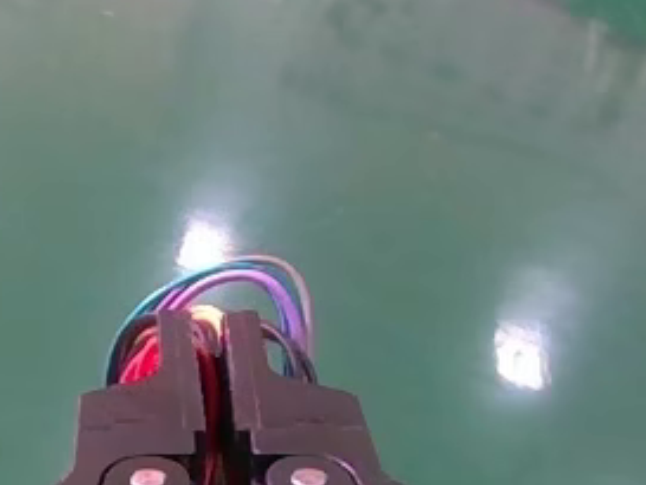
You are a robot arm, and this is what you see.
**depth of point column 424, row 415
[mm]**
Approx. 2065 mm

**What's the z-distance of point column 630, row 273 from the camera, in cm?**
Approx. 283.2 cm

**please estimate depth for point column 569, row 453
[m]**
Approx. 2.129 m

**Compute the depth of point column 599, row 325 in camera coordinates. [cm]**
Approx. 256.6 cm

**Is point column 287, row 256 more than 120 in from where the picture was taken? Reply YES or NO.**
NO

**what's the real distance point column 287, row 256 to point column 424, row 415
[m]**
Approx. 0.508 m

